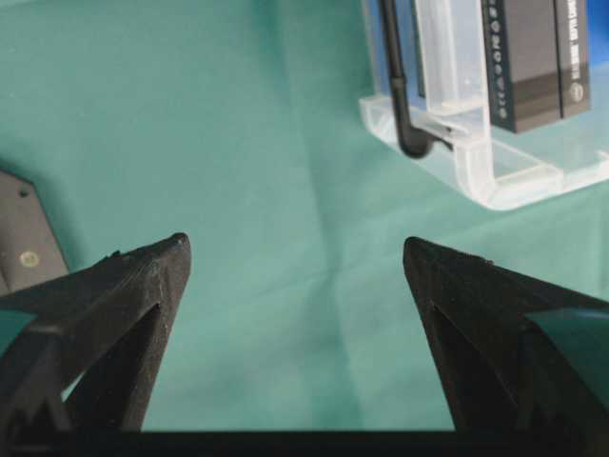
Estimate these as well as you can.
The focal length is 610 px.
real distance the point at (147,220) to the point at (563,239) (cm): 36.4
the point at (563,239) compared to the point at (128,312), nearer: point at (128,312)
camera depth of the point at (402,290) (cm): 51.4
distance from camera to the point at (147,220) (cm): 43.0
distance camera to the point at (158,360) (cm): 14.3
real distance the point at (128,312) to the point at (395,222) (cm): 38.5
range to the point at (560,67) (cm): 35.0
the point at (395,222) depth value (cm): 48.8
